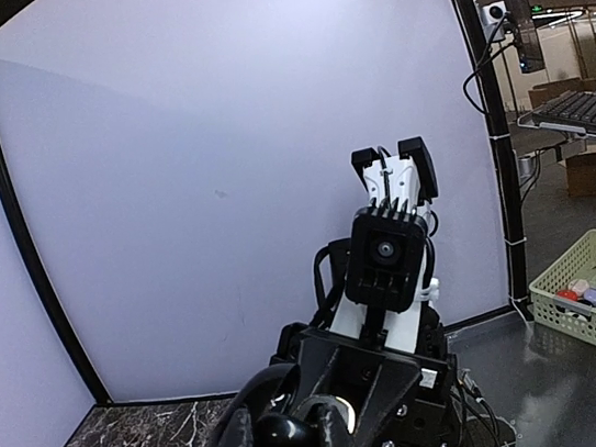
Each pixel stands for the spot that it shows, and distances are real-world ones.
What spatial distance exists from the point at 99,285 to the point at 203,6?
618mm

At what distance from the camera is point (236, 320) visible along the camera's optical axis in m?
0.744

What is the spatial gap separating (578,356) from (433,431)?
52.6cm

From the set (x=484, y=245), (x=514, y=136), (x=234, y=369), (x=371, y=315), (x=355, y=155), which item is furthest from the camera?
(x=234, y=369)

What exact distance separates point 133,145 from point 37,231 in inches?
13.38

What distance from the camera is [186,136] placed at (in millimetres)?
650

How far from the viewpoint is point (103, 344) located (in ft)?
2.614

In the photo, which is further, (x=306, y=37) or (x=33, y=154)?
(x=33, y=154)

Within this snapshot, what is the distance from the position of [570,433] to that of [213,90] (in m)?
0.782

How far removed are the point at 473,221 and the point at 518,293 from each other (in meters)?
0.191

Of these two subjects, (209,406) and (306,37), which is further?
(209,406)

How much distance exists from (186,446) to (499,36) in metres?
0.908

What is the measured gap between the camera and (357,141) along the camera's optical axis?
24.94 inches

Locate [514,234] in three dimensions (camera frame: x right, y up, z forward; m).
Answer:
(0.413, -0.021, 0.640)

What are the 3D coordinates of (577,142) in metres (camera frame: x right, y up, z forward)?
(0.573, 0.164, 0.611)

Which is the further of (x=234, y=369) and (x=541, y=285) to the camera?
(x=234, y=369)

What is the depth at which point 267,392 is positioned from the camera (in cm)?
11.5

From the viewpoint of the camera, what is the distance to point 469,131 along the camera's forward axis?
2.015 feet

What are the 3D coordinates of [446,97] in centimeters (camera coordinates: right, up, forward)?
(26.1, 22.0, 60.1)

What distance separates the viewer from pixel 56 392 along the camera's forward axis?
69.1 cm

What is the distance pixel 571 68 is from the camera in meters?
3.394

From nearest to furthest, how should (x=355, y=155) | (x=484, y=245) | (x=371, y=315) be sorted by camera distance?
1. (x=371, y=315)
2. (x=355, y=155)
3. (x=484, y=245)

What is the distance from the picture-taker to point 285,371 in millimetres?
122
